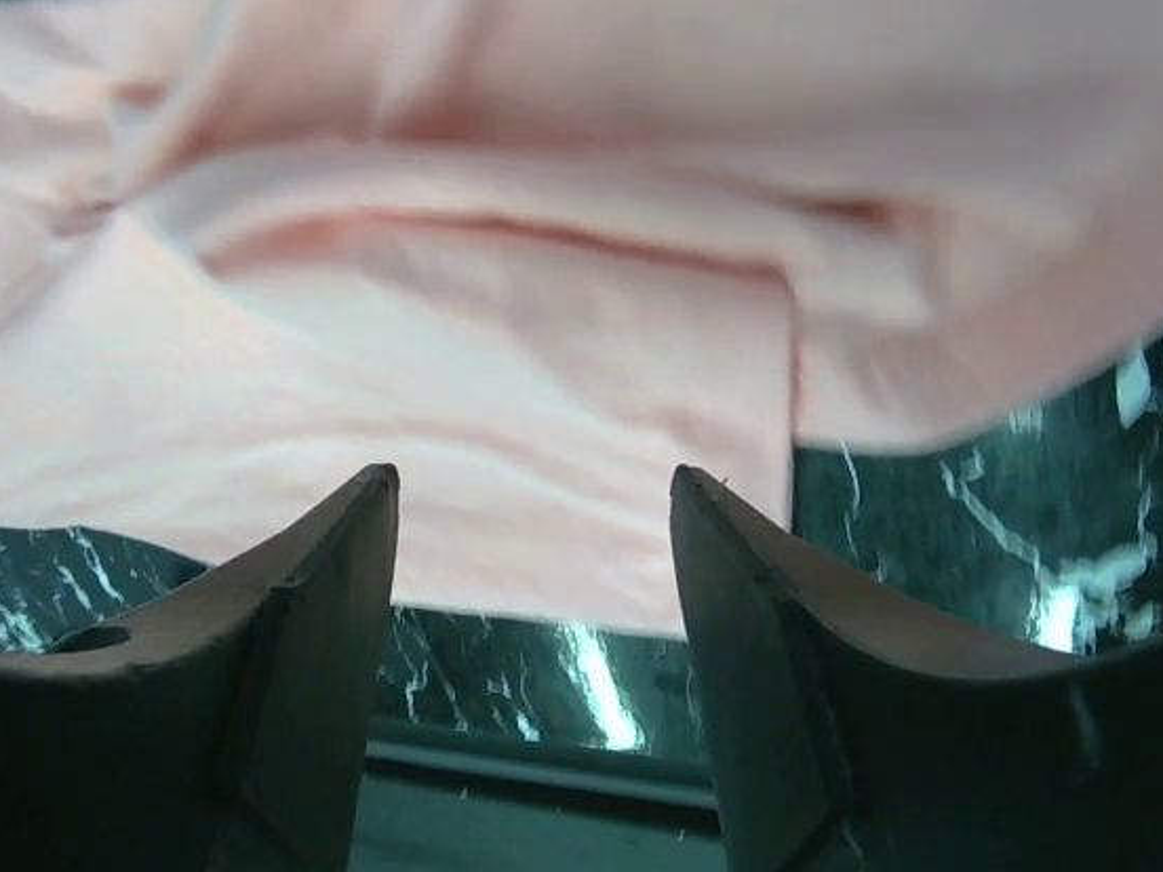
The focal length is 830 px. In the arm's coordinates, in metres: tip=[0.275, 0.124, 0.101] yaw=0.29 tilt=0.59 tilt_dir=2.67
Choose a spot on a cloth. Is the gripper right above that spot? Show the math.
Cloth: pixel (540, 186)
Where the gripper would land: (662, 328)
Error right in the image ≈ -0.026 m
Error up in the image ≈ 0.037 m
Image right, in the arm's axes = (cos(yaw), sin(yaw)) = (cos(0.29), sin(0.29)) = (0.958, 0.286)
Image up, in the arm's axes = (-sin(yaw), cos(yaw)) = (-0.286, 0.958)
Move = error right × image right + error up × image up = -0.026 × (0.958, 0.286) + 0.037 × (-0.286, 0.958) = (-0.035, 0.028) m
Goal = tip + move = (0.275, 0.124) + (-0.035, 0.028) = (0.240, 0.152) m
Distance to move = √((-0.035)² + 0.028²) = 0.045 m
Lined up (within 0.02 m)? 0.045 ≥ 0.02, so no
